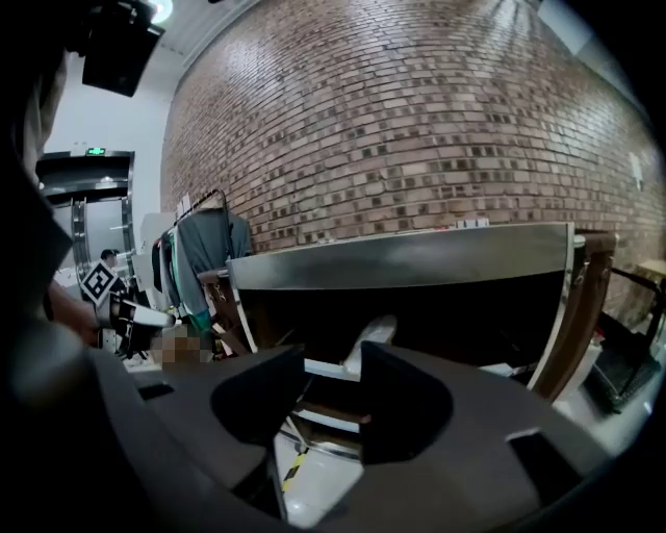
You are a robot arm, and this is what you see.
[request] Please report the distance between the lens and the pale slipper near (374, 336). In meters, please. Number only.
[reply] 0.41
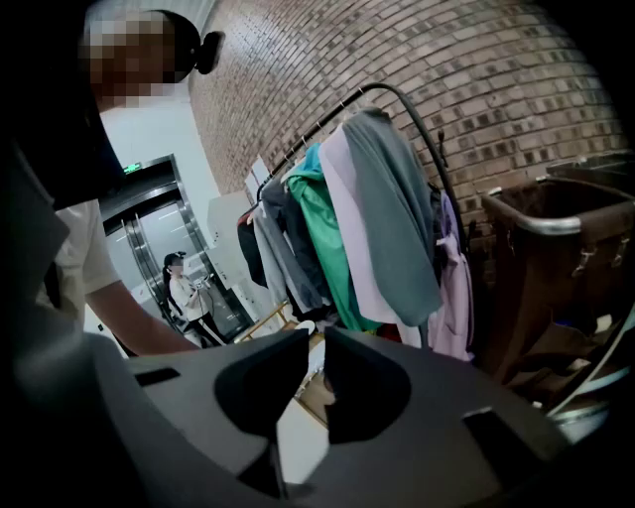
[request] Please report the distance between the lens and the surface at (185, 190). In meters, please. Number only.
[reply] 1.96
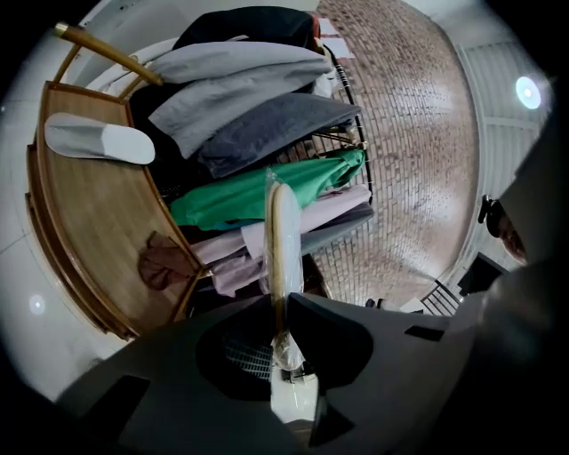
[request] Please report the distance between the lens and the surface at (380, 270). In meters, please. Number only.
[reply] 1.33
